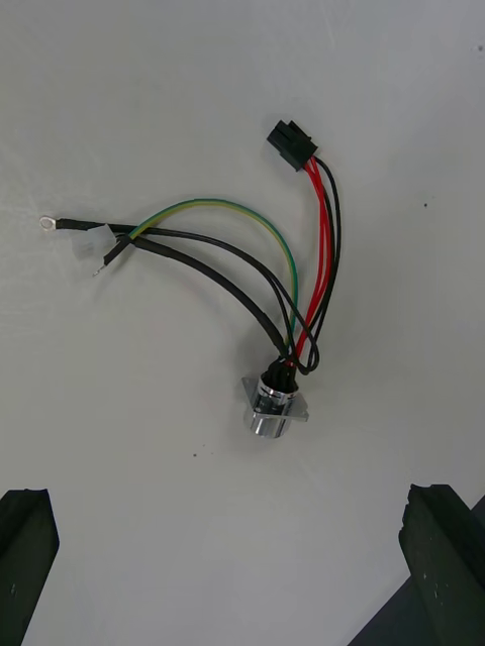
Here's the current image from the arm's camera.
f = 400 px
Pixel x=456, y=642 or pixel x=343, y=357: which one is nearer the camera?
Closer: pixel x=456, y=642

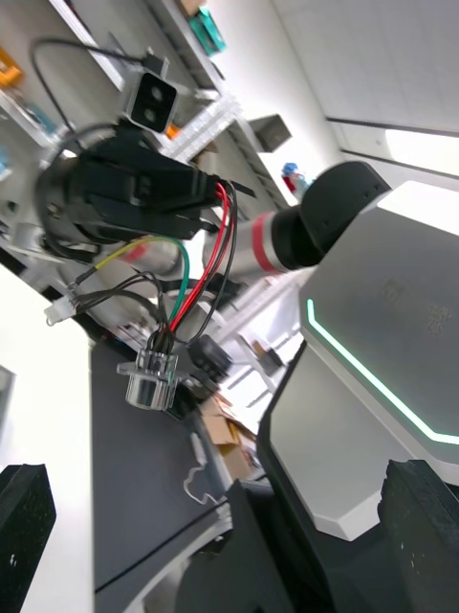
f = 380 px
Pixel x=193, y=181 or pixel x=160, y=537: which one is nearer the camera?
Closer: pixel x=193, y=181

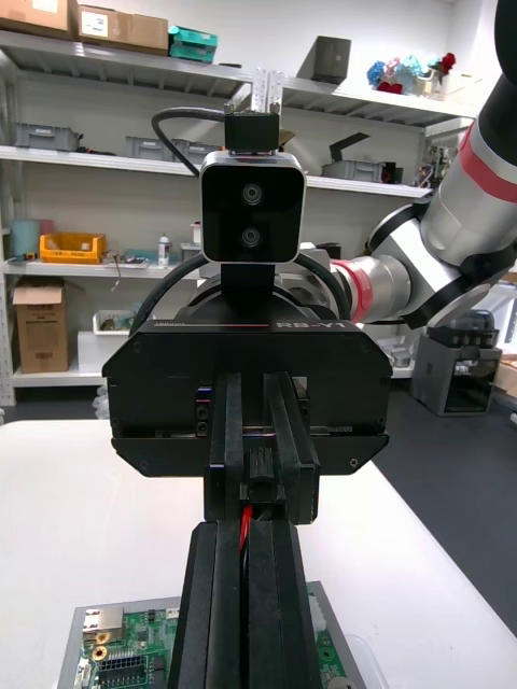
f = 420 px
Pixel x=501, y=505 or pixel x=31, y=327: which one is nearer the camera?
Closer: pixel x=501, y=505

